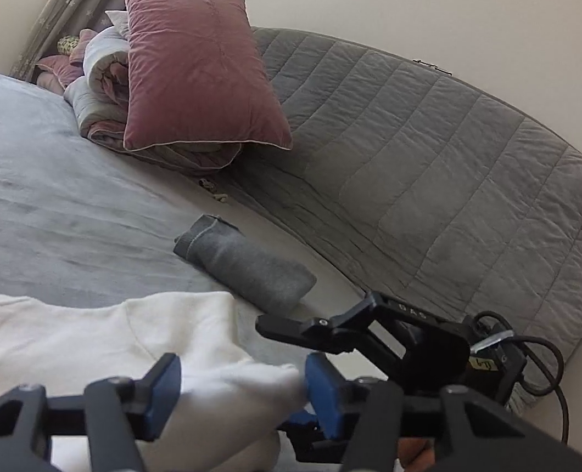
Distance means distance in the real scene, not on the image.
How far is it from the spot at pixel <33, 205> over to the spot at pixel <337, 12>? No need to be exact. 55 inches.
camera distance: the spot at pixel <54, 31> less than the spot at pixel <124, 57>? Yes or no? No.
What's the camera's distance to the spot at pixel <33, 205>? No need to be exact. 17 inches.
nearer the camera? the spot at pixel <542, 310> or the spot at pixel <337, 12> The spot at pixel <542, 310>.
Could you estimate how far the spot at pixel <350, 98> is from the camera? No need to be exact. 47 inches.
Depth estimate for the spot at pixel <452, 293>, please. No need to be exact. 33 inches.
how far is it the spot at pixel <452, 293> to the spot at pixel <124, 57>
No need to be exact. 39 inches.
